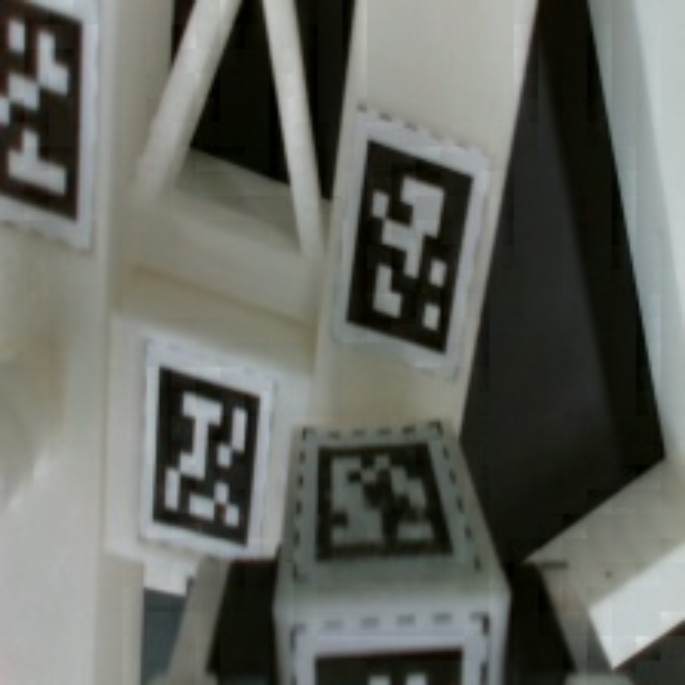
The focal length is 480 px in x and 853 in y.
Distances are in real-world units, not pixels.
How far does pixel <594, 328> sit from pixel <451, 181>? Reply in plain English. Looks like 13.8 cm.
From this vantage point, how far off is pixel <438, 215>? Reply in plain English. It's about 8.9 cm away.
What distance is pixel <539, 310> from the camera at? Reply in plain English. 19.6 cm or so.
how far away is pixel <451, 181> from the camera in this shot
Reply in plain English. Approximately 8.8 cm.
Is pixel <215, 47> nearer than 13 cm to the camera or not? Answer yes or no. yes
